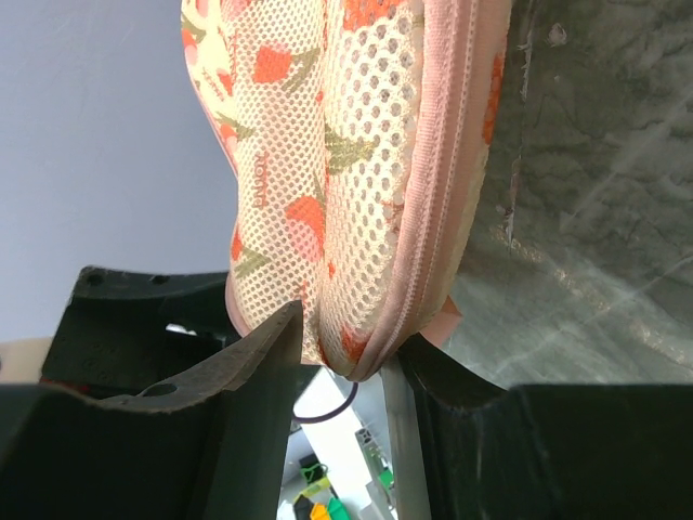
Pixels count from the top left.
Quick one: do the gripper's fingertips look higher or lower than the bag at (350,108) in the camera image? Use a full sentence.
In the camera image, the gripper's fingertips appear lower than the bag at (350,108).

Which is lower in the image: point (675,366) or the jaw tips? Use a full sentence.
In the image, point (675,366) appears lower than the jaw tips.

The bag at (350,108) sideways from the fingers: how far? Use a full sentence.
The sideways correction needed to align the end effector with the bag is 0.004 m right.

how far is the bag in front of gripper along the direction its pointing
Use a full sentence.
The gripper's remaining advance to be level with the bag is 0.010 m.

